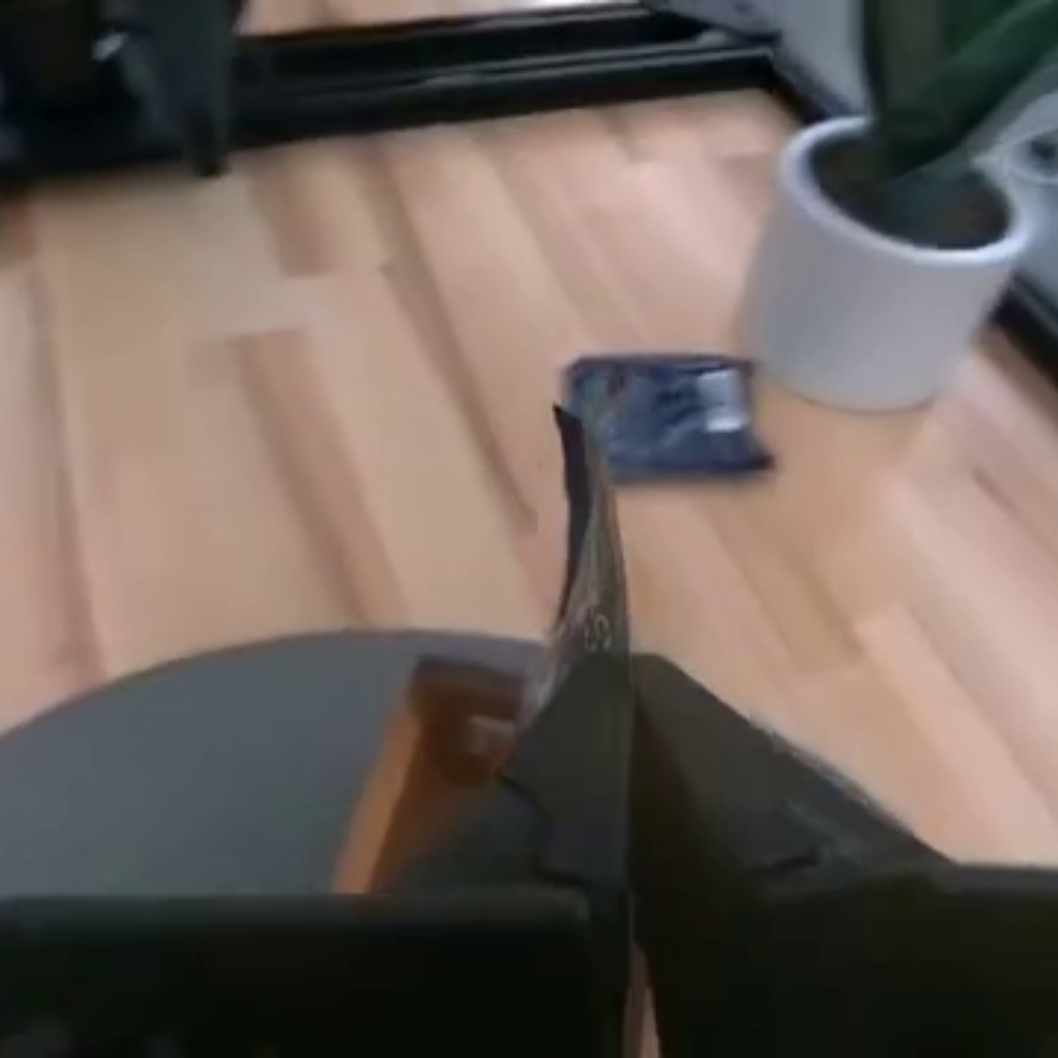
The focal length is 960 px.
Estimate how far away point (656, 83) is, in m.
0.516
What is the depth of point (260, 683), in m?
0.284
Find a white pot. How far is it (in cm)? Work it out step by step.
Location: (868, 304)
Edges: (768, 228), (983, 323)
Size in pixels = √((983 - 768)² + (323 - 228)²) = 235 px
True size ≈ 8.8 cm
Depth = focal length × true size / size in pixels = 960 × 8.8 / 235 = 35.9 cm
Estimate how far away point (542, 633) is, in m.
0.306
